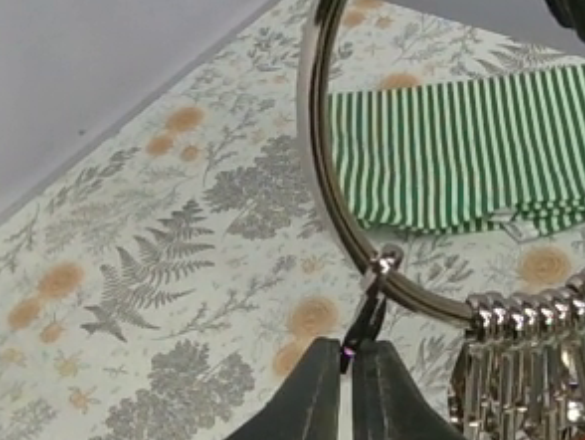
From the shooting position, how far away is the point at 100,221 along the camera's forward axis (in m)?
0.734

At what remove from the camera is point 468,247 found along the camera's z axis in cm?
61.0

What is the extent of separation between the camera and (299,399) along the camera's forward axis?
0.108 meters

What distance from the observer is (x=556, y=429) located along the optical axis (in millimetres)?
160

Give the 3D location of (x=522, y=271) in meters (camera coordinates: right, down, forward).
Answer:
(0.177, 0.040, 0.582)

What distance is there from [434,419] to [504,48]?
2.392 feet

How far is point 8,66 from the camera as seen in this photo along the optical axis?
75.4cm

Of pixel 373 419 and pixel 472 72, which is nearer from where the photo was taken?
pixel 373 419

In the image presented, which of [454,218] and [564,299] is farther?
[454,218]

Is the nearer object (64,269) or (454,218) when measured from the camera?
(454,218)

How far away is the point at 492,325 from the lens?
6.05 inches

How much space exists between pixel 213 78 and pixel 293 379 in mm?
756

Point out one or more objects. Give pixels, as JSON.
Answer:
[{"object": "keyring", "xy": [307, 110]}, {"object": "small clip", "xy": [371, 305]}]

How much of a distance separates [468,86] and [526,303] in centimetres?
60.4

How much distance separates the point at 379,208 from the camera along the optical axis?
60.7 cm

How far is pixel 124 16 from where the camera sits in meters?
0.829

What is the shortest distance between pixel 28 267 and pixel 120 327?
0.425ft

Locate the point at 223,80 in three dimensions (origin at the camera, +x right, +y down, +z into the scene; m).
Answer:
(-0.071, -0.147, 0.841)
